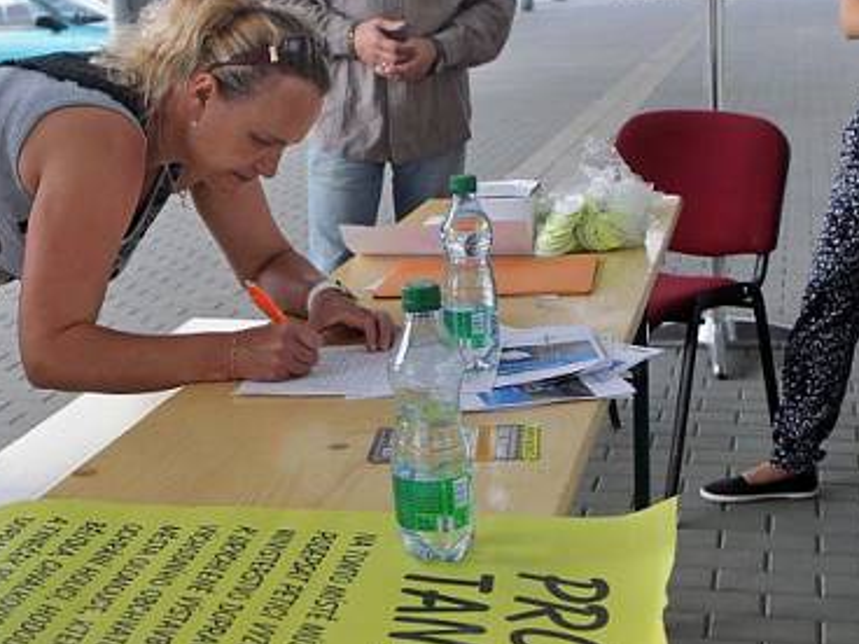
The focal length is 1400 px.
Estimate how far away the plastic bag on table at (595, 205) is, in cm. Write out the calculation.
Edges: (546, 198), (656, 198)
Real span ≈ 23.1 cm
Span in the image = 656 - 546 = 110 px
Depth = focal length × real span / span in the image = 1400 × 23.1 / 110 = 294.0 cm
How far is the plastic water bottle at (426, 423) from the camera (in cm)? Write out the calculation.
Edges: (423, 281), (435, 561)
Real span ≈ 27.8 cm
Span in the image = √((435 - 423)² + (561 - 281)²) = 280 px
Depth = focal length × real span / span in the image = 1400 × 27.8 / 280 = 139.0 cm
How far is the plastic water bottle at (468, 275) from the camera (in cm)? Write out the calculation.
Edges: (461, 174), (475, 376)
Real span ≈ 37.0 cm
Span in the image = √((475 - 461)² + (376 - 174)²) = 202 px
Depth = focal length × real span / span in the image = 1400 × 37.0 / 202 = 256.4 cm
